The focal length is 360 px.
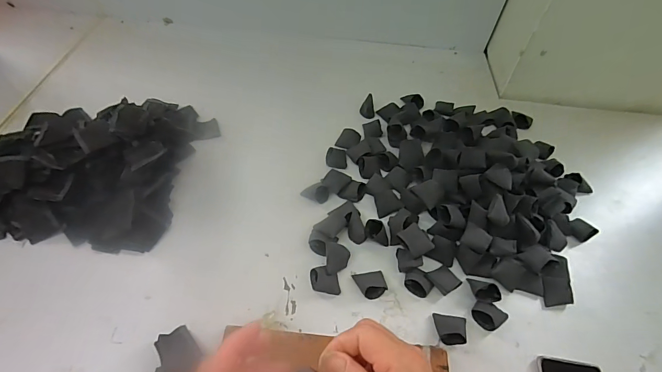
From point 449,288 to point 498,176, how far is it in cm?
18.4

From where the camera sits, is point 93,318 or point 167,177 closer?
point 93,318

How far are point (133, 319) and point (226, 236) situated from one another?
15.7 cm

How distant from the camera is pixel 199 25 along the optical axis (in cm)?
89.6

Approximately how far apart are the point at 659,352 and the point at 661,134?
507 millimetres

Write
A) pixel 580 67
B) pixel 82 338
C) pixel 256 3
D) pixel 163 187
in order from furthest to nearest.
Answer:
pixel 256 3 > pixel 580 67 > pixel 163 187 > pixel 82 338

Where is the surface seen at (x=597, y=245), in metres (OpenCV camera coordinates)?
(0.413, 0.092, 0.551)

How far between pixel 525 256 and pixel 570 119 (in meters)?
0.403

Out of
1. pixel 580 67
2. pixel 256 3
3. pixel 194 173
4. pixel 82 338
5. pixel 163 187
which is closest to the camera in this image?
pixel 82 338

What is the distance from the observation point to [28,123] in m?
0.654

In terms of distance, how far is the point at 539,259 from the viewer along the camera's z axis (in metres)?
0.480

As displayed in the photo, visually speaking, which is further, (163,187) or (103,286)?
(163,187)

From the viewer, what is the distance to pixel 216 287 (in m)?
0.488

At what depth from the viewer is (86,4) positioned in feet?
2.734

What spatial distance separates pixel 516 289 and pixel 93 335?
0.559 m

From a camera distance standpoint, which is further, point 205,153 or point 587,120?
point 587,120

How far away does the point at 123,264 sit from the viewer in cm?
49.7

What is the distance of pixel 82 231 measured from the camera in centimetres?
52.1

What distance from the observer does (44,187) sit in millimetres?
509

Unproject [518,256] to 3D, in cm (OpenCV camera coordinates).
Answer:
(26.5, 10.0, 50.4)

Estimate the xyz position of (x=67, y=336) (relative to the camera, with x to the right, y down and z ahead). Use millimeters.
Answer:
(-325, 186, 439)

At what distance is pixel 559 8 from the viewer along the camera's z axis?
61.7cm

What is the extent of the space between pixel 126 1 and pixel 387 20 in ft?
2.076
